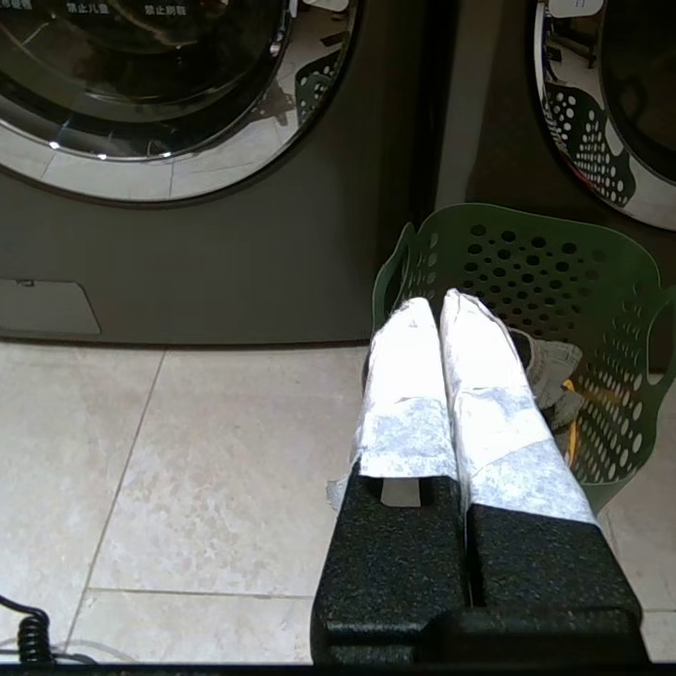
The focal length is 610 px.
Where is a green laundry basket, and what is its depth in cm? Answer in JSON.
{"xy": [566, 280], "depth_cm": 82.9}
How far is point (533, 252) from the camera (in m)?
0.811
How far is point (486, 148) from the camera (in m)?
0.736
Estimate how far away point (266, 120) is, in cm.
71.7
